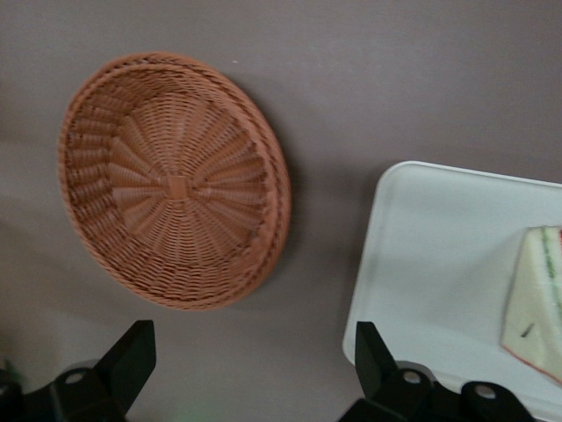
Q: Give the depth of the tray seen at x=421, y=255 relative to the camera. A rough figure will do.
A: 15in
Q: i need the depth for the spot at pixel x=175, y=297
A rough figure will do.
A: 17in
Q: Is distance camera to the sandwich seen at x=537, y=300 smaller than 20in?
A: yes
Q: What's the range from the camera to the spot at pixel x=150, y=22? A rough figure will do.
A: 15in
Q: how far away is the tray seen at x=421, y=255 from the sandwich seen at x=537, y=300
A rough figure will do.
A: 4in
